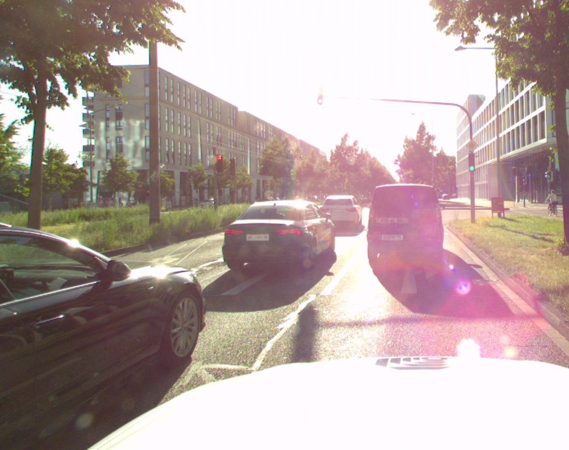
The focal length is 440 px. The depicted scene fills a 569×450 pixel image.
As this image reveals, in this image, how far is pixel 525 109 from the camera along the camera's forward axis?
46954 mm

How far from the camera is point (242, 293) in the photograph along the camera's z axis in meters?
7.52

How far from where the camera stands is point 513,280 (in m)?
6.58

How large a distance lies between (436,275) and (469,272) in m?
0.80

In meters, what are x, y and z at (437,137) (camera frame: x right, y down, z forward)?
(22.04, -12.31, 60.08)

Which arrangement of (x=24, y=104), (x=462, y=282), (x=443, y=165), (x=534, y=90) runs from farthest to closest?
(x=443, y=165) → (x=24, y=104) → (x=534, y=90) → (x=462, y=282)

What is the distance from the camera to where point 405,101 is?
1901 centimetres

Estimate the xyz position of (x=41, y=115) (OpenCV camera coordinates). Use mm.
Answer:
(-5355, -2575, 12057)

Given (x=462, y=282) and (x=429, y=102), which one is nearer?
(x=462, y=282)

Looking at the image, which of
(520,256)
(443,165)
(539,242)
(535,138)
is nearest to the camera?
(520,256)

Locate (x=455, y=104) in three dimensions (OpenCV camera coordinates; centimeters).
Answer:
(764, -531, 1839)

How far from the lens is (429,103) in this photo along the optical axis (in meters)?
18.8

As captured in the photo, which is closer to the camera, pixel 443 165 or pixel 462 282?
pixel 462 282

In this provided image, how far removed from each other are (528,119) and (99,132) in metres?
73.6

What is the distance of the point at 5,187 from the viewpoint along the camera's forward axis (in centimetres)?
8265

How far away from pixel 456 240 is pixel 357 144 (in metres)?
52.2

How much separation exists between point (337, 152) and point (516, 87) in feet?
170

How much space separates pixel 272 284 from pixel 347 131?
6004 cm

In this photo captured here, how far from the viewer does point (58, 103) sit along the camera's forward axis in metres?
12.7

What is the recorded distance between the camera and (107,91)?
13.3m

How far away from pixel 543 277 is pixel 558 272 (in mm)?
393

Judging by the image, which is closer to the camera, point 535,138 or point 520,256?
point 520,256

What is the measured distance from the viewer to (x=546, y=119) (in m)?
39.2
